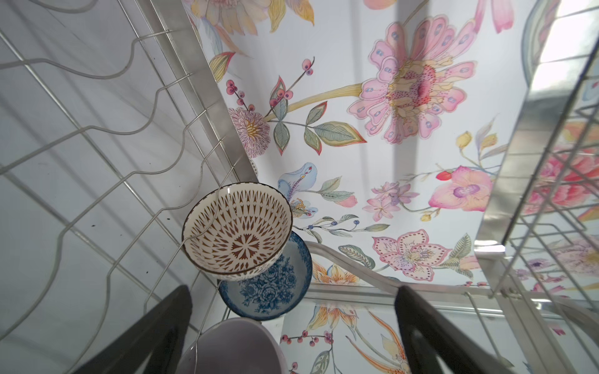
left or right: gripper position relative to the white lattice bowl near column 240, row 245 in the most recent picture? right
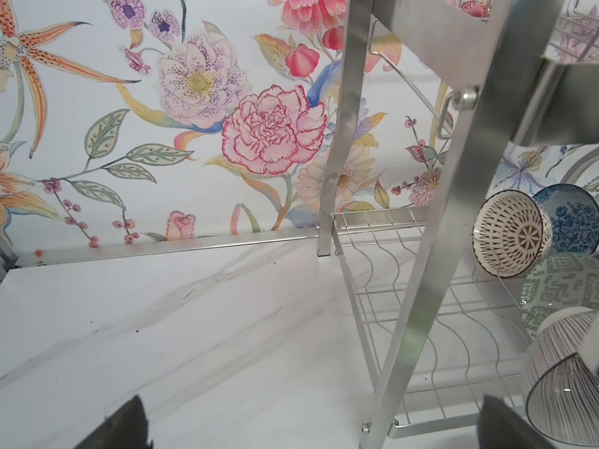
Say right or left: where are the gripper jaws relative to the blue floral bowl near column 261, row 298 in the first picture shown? right
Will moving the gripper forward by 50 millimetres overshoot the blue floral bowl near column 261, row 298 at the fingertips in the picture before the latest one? no
